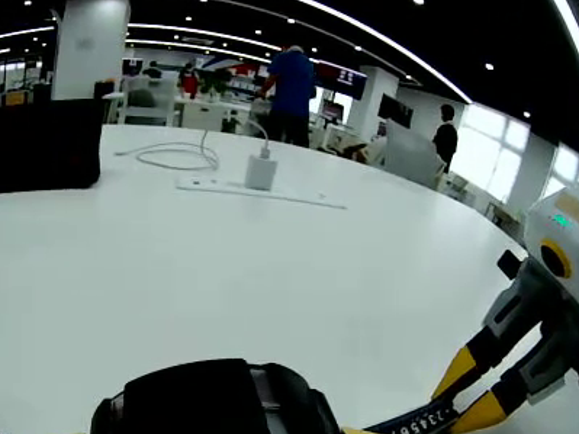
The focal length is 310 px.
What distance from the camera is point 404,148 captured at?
5.489 feet

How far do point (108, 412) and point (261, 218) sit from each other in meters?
0.330

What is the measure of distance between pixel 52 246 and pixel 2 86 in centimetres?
648.1

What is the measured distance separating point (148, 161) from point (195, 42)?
20.800 feet

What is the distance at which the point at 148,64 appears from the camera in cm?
527.9

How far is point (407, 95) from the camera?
21.296 ft

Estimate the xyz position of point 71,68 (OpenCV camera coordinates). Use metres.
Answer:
(-3.287, -2.722, 3.744)

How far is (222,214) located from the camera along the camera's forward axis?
0.368 m

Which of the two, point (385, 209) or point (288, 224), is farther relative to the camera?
point (385, 209)

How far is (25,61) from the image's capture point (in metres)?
3.611

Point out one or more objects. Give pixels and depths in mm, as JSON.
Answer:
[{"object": "black tape measure case", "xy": [212, 414], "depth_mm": 59}]

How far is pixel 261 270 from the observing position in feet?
0.910

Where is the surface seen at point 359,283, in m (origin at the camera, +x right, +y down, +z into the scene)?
(0.074, 0.066, 0.311)

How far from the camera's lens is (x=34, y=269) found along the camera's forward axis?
0.183 meters

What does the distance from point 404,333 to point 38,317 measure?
300mm

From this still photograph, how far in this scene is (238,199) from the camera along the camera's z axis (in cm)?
42.7

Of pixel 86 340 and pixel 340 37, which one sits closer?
pixel 86 340
